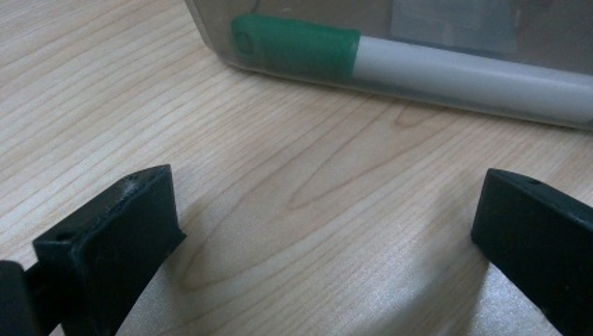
Query: How broad is the green cap? Reply in plain English.
Result: Roughly 20 millimeters.
Query: Give me the depth of the green cap. Reply in plain English.
Result: 102 millimeters from the camera.
Query: How big is the green cap along its longest side? Reply in plain English.
Result: Somewhere around 42 millimeters.
